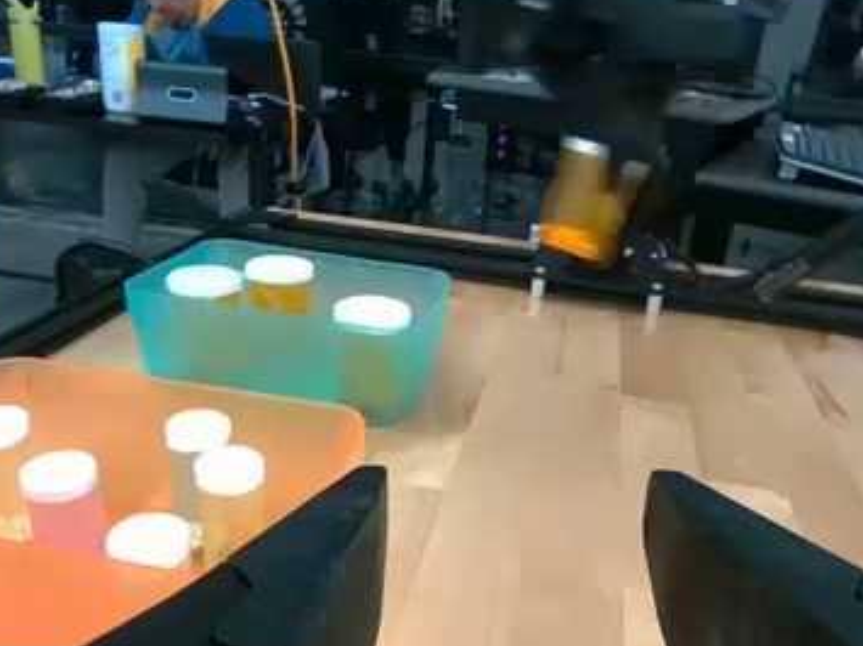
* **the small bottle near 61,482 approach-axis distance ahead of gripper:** 16.4 centimeters.
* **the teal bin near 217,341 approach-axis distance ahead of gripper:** 35.4 centimeters.
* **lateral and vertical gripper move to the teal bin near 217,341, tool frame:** Left 15.1 centimeters, down 8.8 centimeters.
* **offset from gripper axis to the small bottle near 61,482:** Left 15.5 centimeters, down 8.3 centimeters.
